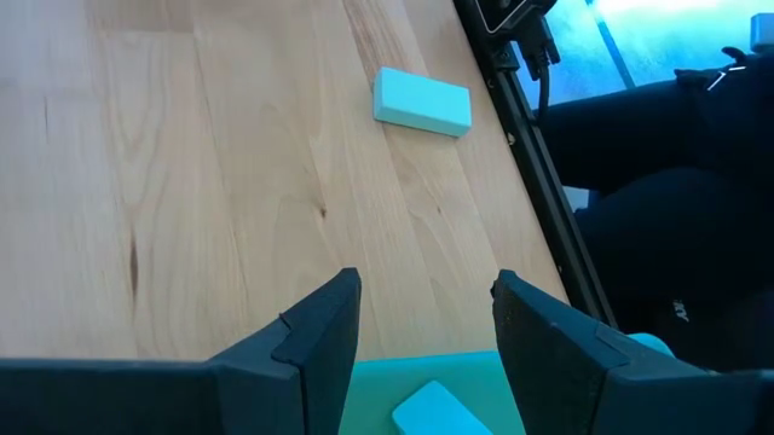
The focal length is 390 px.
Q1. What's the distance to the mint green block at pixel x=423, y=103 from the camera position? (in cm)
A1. about 23.9 cm

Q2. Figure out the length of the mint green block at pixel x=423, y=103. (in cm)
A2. about 6.4 cm

